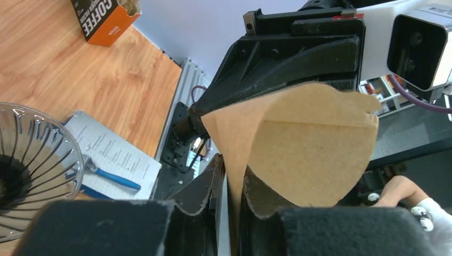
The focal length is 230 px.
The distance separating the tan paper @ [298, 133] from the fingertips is 4.8 cm.
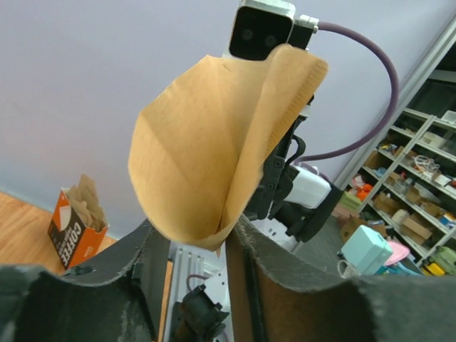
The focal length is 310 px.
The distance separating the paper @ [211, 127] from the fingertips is 4.8 cm.
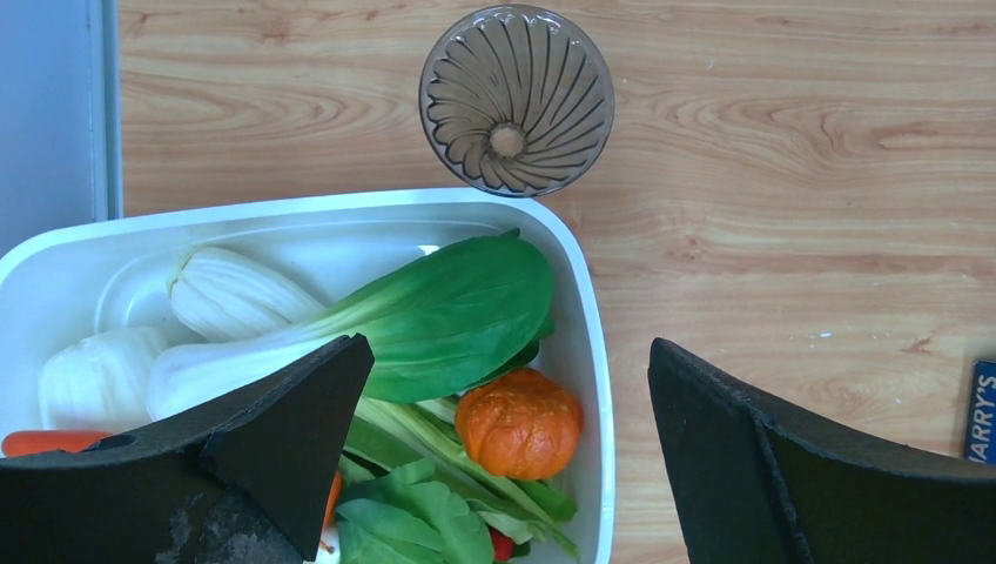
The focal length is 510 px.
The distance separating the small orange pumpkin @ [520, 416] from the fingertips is 16.1 cm.
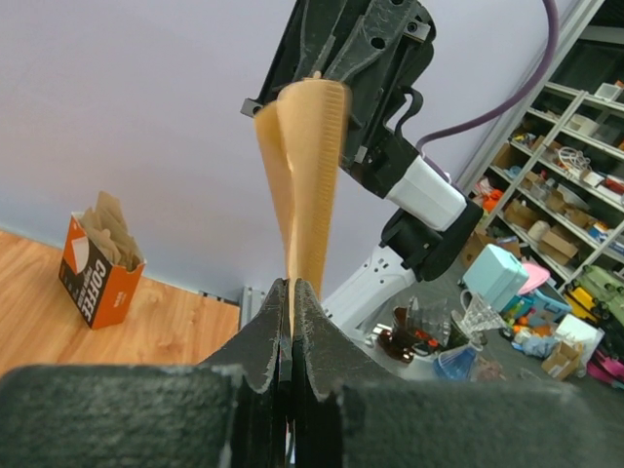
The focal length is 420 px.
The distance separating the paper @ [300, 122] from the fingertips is 5.8 cm.
